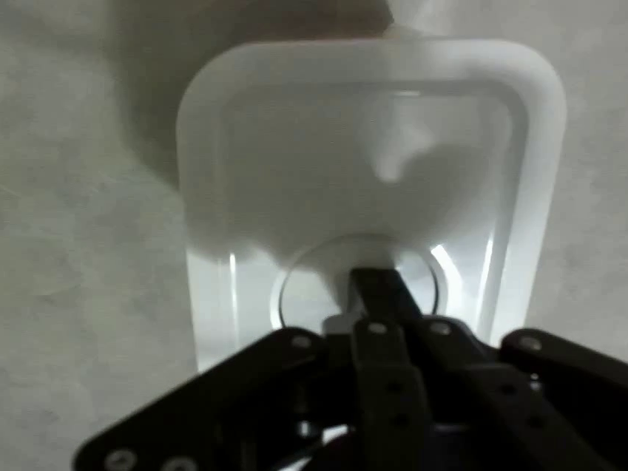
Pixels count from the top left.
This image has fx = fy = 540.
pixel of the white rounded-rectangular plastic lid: <311, 161>
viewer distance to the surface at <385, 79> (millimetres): 145
